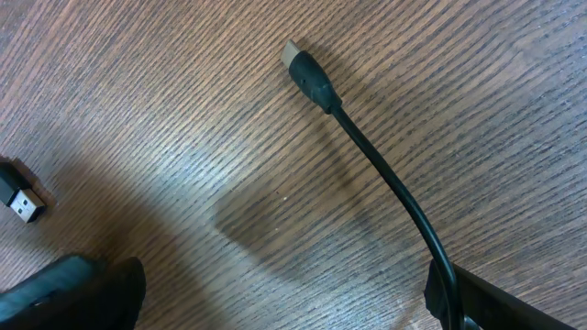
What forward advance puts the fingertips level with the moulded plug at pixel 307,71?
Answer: approx. 2.6 centimeters
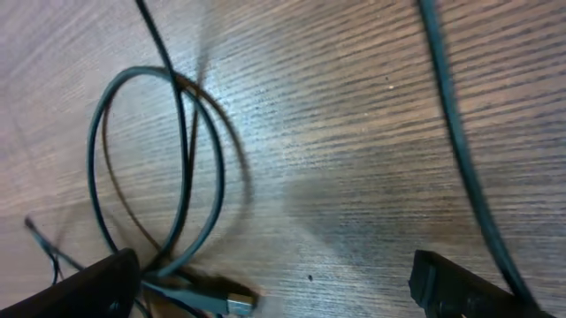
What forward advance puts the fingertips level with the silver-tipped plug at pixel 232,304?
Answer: approx. 3.6 centimeters
